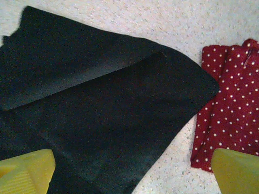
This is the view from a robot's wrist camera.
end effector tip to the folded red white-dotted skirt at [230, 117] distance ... 18.2 cm
